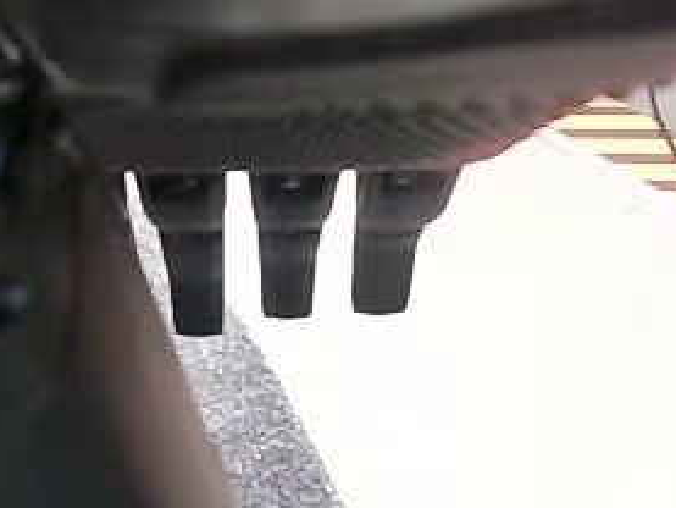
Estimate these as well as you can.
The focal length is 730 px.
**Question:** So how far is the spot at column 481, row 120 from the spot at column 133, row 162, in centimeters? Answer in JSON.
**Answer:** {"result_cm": 3.2}

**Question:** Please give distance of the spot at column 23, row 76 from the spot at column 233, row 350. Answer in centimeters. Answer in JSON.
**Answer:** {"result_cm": 64.4}

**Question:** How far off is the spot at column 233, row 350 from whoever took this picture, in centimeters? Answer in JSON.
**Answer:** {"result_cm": 69.3}

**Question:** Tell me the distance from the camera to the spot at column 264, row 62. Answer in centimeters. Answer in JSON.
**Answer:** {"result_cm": 6.0}

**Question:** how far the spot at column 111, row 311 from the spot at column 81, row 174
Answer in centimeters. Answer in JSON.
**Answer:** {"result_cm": 1.3}

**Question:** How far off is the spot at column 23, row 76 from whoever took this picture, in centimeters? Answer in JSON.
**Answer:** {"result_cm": 6.2}

